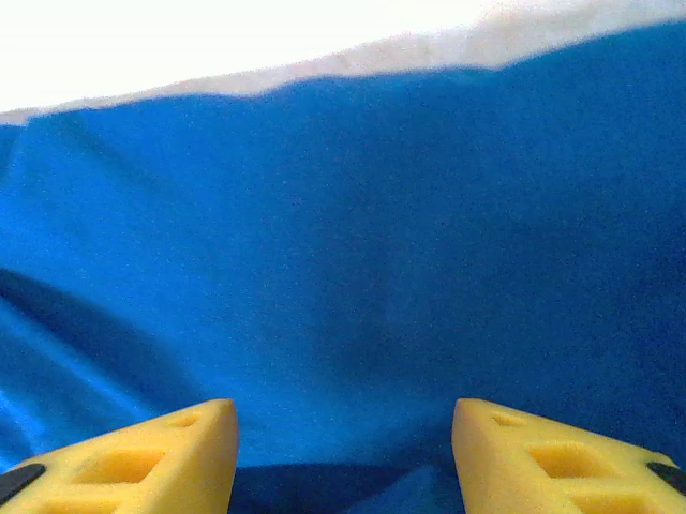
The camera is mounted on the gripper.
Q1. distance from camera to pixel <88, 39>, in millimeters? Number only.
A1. 157

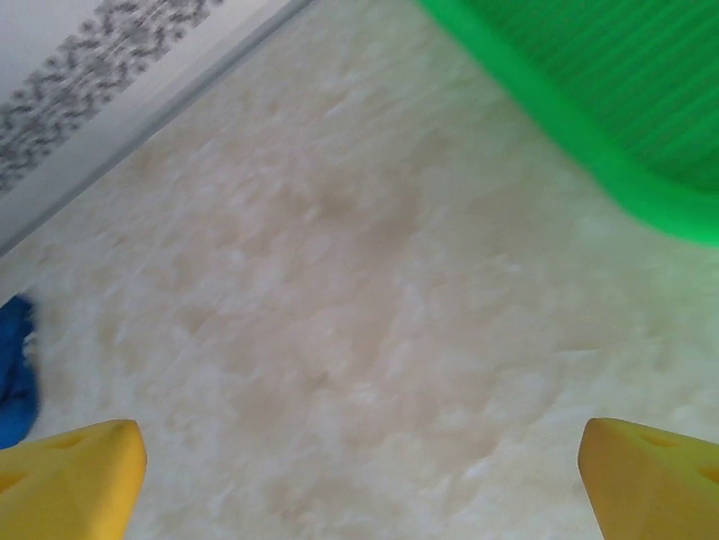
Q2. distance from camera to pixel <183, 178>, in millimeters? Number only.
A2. 454

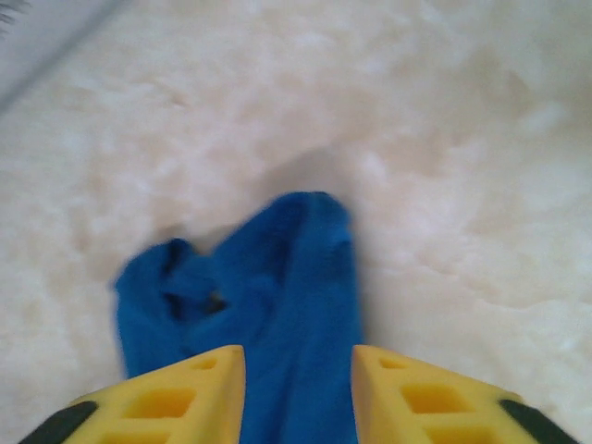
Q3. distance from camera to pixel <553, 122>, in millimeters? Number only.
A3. 159

